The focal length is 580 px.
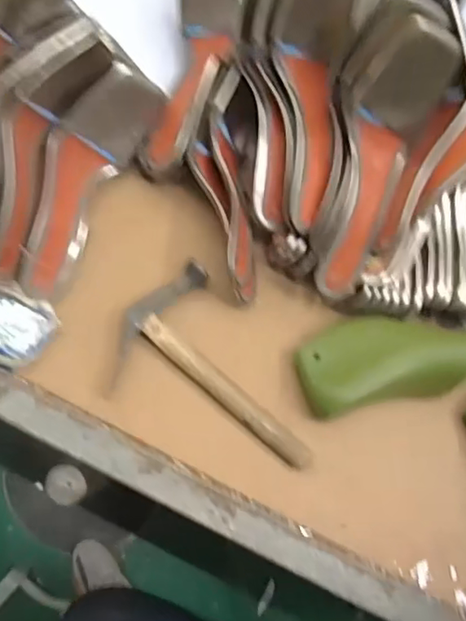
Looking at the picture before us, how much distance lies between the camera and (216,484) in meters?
0.551

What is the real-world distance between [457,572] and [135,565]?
2.668ft

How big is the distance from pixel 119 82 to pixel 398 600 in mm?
565

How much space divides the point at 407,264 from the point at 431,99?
0.497 feet

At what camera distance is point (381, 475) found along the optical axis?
58.8cm

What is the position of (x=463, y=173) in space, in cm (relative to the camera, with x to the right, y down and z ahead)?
(19.7, -11.2, 54.4)

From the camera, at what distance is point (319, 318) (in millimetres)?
623

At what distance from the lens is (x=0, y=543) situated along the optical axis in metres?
1.123

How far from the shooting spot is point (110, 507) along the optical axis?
120.2cm

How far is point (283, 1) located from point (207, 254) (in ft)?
0.748

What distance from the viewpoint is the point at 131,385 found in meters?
0.558

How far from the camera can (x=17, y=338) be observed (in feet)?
1.779

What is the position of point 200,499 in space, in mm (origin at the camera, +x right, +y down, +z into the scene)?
(-35, 189, 543)

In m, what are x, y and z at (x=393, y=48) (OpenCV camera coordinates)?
(0.124, -0.201, 0.504)

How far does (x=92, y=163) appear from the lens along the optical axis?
567mm

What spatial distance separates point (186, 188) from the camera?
24.38 inches

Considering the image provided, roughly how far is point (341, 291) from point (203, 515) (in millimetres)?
256

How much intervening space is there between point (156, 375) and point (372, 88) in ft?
1.035
